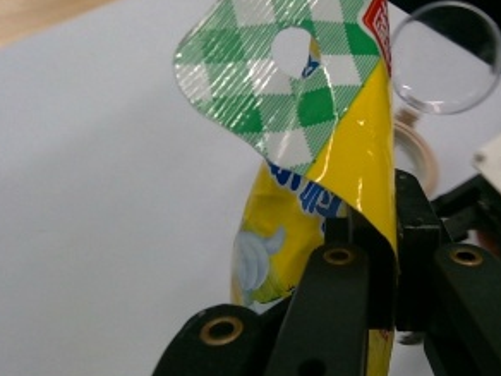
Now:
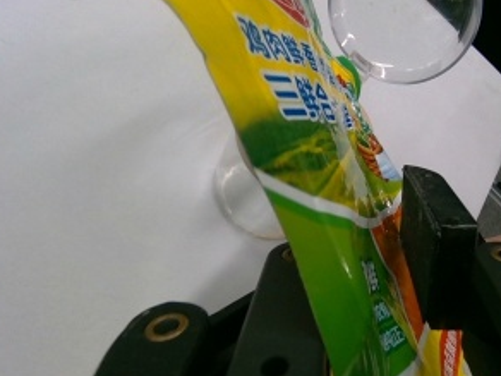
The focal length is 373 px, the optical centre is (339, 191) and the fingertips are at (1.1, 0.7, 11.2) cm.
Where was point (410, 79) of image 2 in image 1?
[456, 109]
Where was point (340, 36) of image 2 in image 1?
[399, 88]
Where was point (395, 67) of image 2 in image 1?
[443, 102]
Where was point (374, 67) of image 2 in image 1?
[427, 105]
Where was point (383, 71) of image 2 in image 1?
[435, 107]
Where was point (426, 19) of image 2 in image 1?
[461, 62]
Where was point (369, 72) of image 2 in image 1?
[424, 110]
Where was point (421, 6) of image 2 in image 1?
[456, 53]
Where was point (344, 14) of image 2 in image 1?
[399, 72]
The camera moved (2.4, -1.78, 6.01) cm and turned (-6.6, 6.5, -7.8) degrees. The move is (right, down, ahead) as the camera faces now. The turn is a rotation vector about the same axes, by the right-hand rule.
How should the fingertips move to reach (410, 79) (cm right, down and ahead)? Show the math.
Same point in image 1: (456, 109)
Lens distortion: small
Without the rotation = (456, 109) rotated by (6.6, -6.5, 7.8) degrees = (427, 80)
Shift in x = 427 - 410 = 17 px
Pixels from centre = 427 - 339 = 88 px
Depth = (focal length · move right - pixels from centre · move ahead) / shift = (373 · 2.4 - 88 · 6.01) / 17 = (895.2 - 528.88) / 17 = 366.32 / 17 = 21.5 cm
Right of the camera = (x - centre x) · depth / focal length = (410 - 339) · 21.5 / 373 = 4.1 cm
Down from the camera = (y - centre y) · depth / focal length = (79 - 191) · 21.5 / 373 = -6.5 cm
Offset = (right, down, depth) - fingertips = (4.1, -6.5, 21.5) - (1.1, 0.7, 11.2) = (3.0, -7.2, 10.3) cm
Is that point where the fingertips would close? no
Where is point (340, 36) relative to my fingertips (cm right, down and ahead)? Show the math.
Same point in image 1: (399, 88)
Lens distortion: small
Without the rotation = (399, 88) rotated by (6.6, -6.5, 7.8) degrees = (374, 49)
Shift in x = 374 - 340 = 34 px
Pixels from centre = 374 - 339 = 35 px
Depth = (focal length · move right - pixels from centre · move ahead) / shift = (373 · 2.4 - 35 · 6.01) / 34 = (895.2 - 210.35) / 34 = 684.85 / 34 = 20.1 cm
Right of the camera = (x - centre x) · depth / focal length = (340 - 339) · 20.1 / 373 = 0.1 cm
Down from the camera = (y - centre y) · depth / focal length = (36 - 191) · 20.1 / 373 = -8.4 cm
Offset = (right, down, depth) - fingertips = (0.1, -8.4, 20.1) - (1.1, 0.7, 11.2) = (-1.0, -9.1, 8.9) cm
Is that point where the fingertips would close? no
